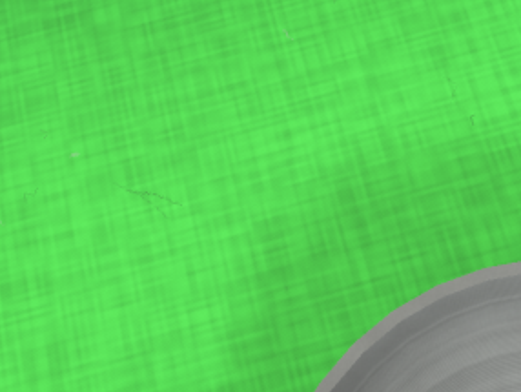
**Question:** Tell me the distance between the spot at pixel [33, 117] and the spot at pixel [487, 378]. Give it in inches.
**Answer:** 6.2 inches.

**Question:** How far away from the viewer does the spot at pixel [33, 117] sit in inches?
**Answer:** 10.9 inches.

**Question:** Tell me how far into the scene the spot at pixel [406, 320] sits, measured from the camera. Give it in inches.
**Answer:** 7.6 inches.

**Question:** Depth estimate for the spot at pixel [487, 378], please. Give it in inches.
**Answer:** 8.3 inches.

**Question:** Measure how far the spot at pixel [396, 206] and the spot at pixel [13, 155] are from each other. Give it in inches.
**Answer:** 4.6 inches.

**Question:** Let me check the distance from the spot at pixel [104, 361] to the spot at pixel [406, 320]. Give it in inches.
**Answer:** 3.7 inches.

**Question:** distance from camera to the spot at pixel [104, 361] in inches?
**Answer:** 9.6 inches.

